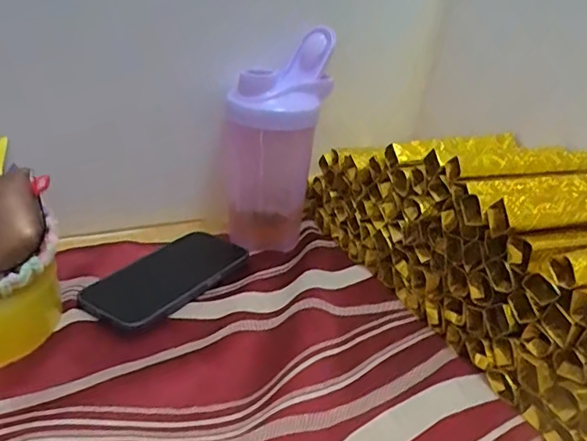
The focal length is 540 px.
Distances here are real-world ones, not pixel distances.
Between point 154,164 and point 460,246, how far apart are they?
296 mm

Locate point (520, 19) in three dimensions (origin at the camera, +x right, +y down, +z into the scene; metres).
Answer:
(0.290, -0.256, 0.691)

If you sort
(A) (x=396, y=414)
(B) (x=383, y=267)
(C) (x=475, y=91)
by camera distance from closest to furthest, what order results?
(A) (x=396, y=414) < (B) (x=383, y=267) < (C) (x=475, y=91)

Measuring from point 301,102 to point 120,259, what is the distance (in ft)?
0.713

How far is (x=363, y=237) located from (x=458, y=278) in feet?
0.403

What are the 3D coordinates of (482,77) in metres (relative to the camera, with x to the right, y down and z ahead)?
(0.243, -0.184, 0.698)

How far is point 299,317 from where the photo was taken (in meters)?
0.427

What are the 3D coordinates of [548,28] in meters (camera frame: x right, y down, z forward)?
(0.348, -0.261, 0.738)

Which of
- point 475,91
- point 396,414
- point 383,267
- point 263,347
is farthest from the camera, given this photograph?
point 475,91

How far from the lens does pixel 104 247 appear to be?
19.77 inches

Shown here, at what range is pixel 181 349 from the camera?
1.304 feet

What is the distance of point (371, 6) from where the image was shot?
52.0 centimetres

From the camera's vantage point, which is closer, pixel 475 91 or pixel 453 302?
pixel 453 302

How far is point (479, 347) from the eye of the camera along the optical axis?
0.399 meters

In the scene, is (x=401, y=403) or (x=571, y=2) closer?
(x=401, y=403)

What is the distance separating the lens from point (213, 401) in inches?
13.82

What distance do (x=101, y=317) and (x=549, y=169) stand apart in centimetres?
37.2

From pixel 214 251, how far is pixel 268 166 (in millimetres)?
108

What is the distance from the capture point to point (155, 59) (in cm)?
31.7

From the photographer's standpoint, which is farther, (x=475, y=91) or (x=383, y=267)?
(x=475, y=91)

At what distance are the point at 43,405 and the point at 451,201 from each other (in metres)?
0.317

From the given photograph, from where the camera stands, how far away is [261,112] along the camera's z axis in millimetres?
467

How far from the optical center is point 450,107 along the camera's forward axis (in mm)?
684
